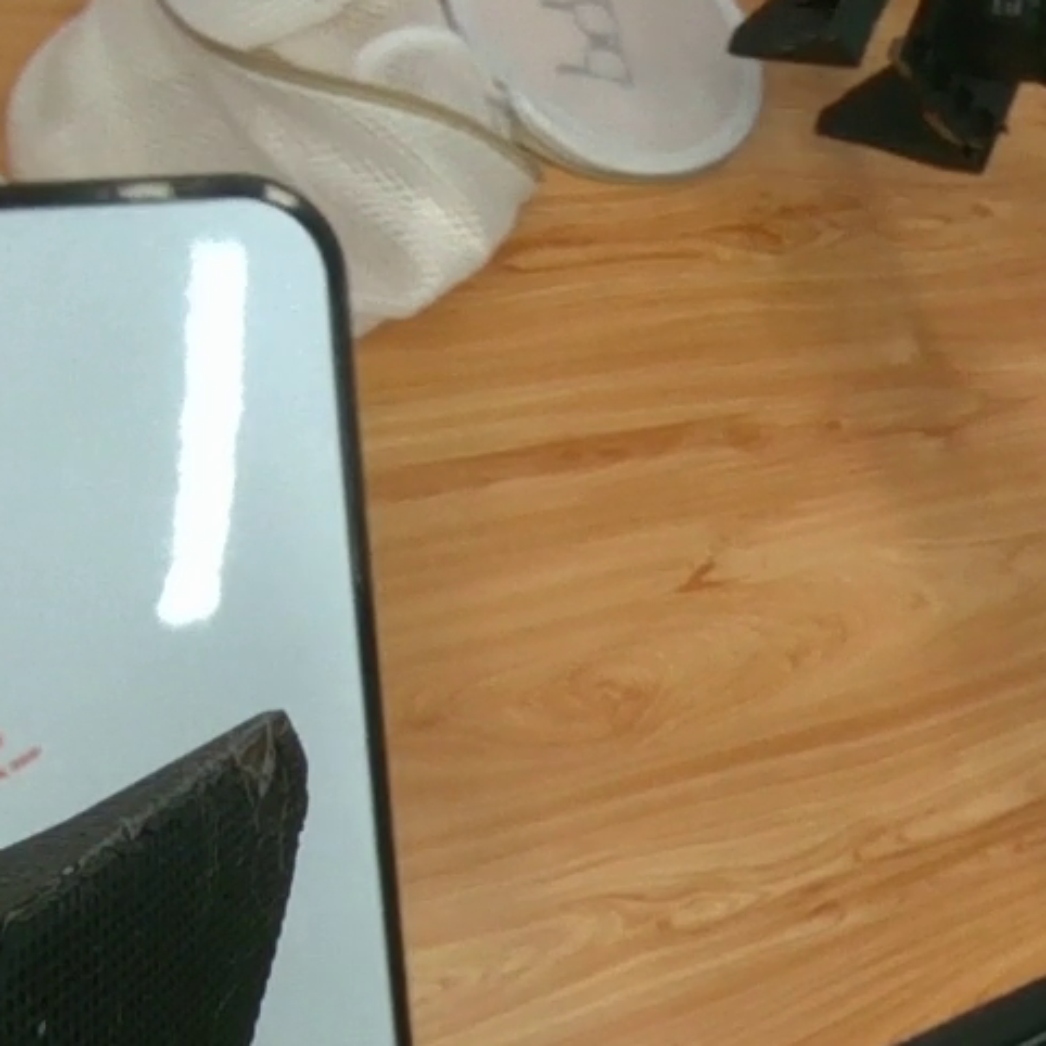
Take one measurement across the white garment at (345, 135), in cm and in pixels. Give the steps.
True size ≈ 17.7 cm
Edges: (81, 14), (517, 214)
Apparent size = √((517 - 81)² + (214 - 14)²) = 480 px
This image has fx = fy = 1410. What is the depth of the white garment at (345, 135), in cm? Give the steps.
Depth = focal length × true size / apparent size = 1410 × 17.7 / 480 = 52.0 cm
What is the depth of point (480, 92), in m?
0.579
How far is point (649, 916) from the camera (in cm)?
53.2
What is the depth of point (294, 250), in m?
0.343
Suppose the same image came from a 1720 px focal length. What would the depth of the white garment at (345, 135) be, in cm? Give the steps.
Depth = focal length × true size / apparent size = 1720 × 17.7 / 480 = 63.4 cm
